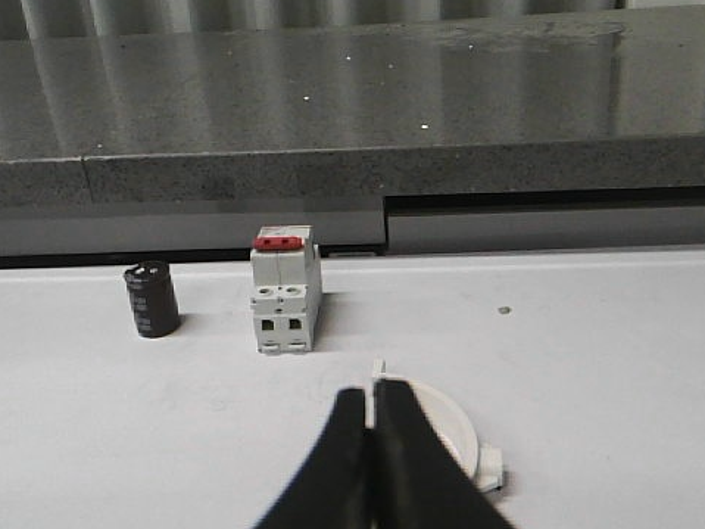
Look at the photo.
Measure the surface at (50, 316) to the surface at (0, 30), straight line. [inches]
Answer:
30.9 inches.
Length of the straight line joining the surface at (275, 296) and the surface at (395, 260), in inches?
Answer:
5.9 inches.
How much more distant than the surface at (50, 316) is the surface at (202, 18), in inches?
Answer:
21.6 inches.
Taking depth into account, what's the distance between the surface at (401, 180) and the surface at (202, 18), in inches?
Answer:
26.4 inches.
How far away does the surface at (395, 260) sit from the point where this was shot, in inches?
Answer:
23.0 inches.
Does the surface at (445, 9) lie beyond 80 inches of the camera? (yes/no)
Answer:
No.
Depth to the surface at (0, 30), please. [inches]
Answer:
44.7 inches.
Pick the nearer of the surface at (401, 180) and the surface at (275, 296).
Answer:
The surface at (275, 296).
